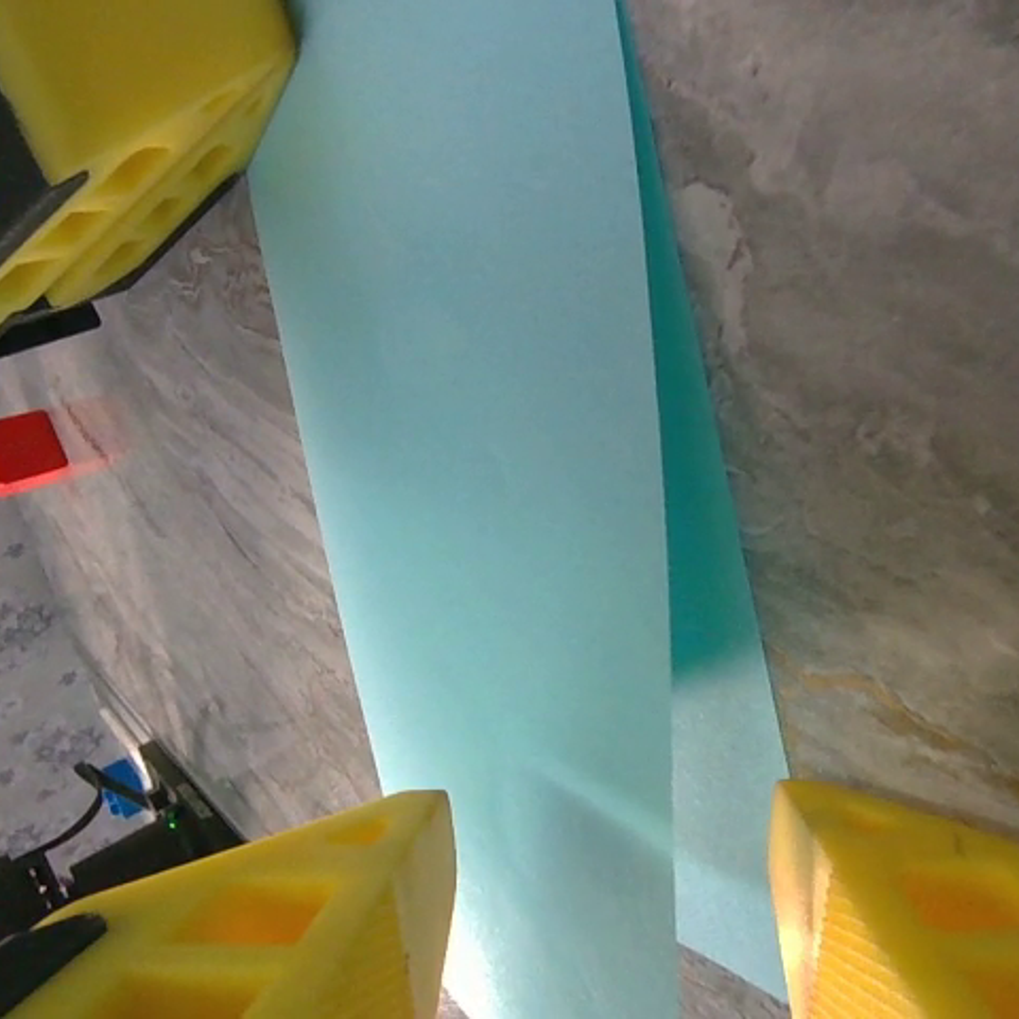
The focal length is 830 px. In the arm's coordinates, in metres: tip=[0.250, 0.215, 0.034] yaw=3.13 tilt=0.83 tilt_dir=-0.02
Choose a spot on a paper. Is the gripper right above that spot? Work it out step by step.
Paper: at (485, 425)
Going straight down, the gripper lands at: (733, 737)
Offset right in the image: about -0.046 m
Offset up in the image: about 0.031 m
Image right, in the arm's axes = (cos(yaw), sin(yaw)) = (cos(3.13), sin(3.13)) = (-1.000, 0.012)
Image up, in the arm's axes = (-sin(yaw), cos(yaw)) = (-0.012, -1.000)
Move = offset right * image right + offset up * image up = -0.046 * (-1.000, 0.012) + 0.031 * (-0.012, -1.000) = (0.046, -0.032) m
Goal = tip + move = (0.250, 0.215) + (0.046, -0.032) = (0.296, 0.183) m
Distance to move = sqrt(0.046^2 + (-0.032)^2) = 0.056 m
Lined up (within 0.02 m)? 0.056 >= 0.02, so no
